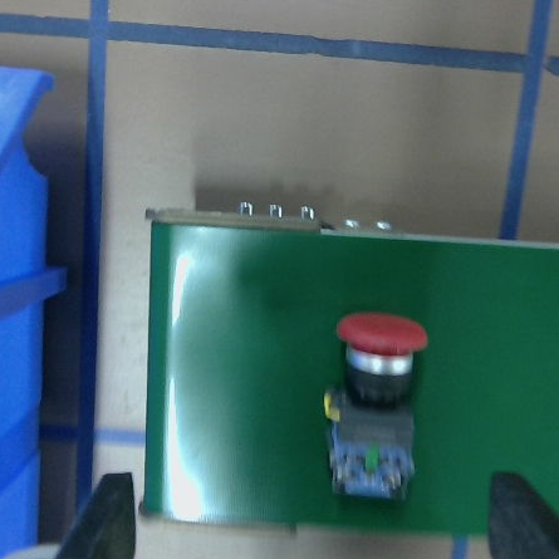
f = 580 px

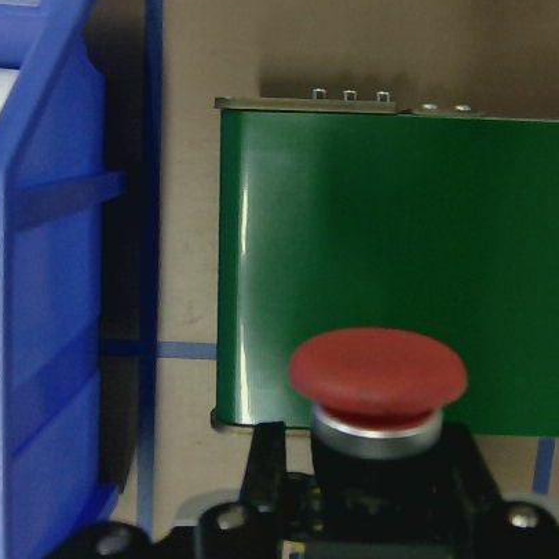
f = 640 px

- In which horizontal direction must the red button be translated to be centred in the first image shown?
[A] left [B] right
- [A] left
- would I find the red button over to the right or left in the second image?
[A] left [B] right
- [B] right
